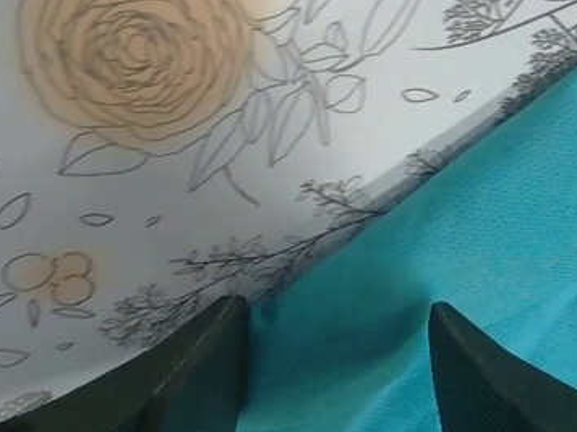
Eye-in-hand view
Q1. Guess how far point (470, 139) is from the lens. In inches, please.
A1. 5.9 inches.

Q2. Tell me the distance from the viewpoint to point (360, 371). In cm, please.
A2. 14.6 centimeters.

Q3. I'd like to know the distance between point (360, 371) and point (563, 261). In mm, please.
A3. 55 millimeters.

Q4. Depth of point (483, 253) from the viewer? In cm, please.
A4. 14.1 centimeters.

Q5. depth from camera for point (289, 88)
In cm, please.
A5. 12.7 centimeters.

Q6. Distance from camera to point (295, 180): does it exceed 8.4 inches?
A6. No.

